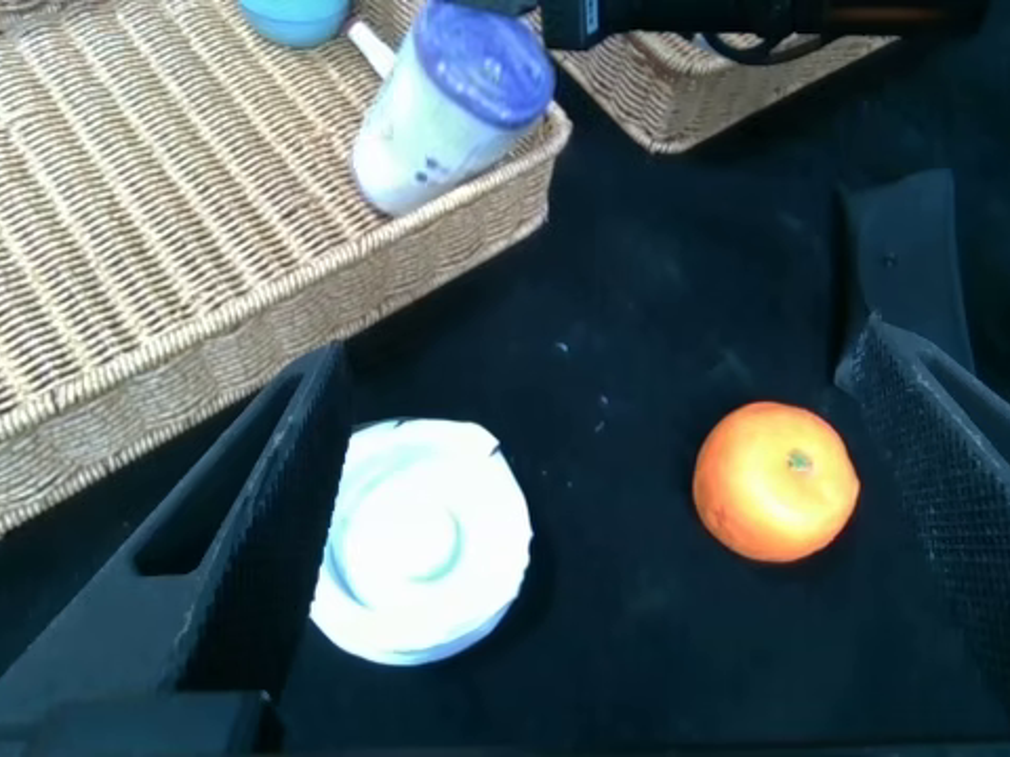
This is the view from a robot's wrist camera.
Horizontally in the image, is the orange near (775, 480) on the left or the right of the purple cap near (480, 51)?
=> right
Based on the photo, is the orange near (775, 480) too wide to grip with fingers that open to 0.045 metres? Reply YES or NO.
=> YES
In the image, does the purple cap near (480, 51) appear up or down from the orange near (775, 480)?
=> up
